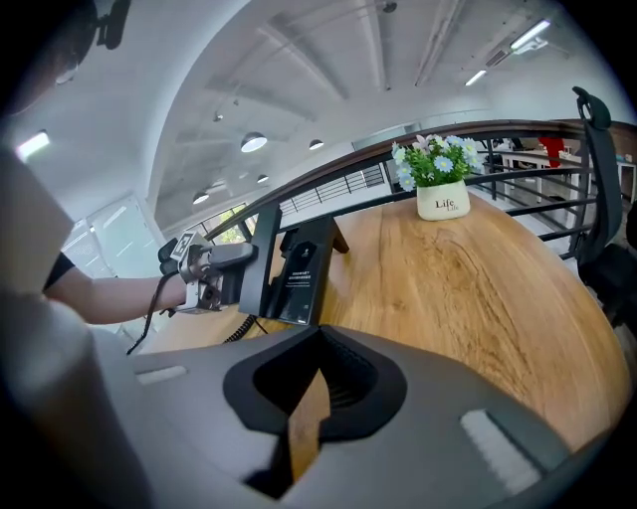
The camera is separated from the phone at x=301, y=281 by 21 cm.
The distance separating the phone at x=301, y=281 and the point at x=455, y=282 is roughly 21 cm.
Behind the point at x=315, y=298, at a greater camera distance, sits the point at x=221, y=330, by 7 cm.
Of the point at x=384, y=228 and the point at x=291, y=146, the one with the larger depth is the point at x=291, y=146.
The 3D distance between the point at x=372, y=127 and the point at x=221, y=330 comes to 576 cm.
Measured from the camera, the farther of the point at x=372, y=127 and the point at x=355, y=155 is the point at x=372, y=127.
Relative to the camera, the point at x=455, y=282 sits at a depth of 15 cm.
Going straight from the point at x=315, y=298 to the point at x=384, y=228 covers 27 cm.
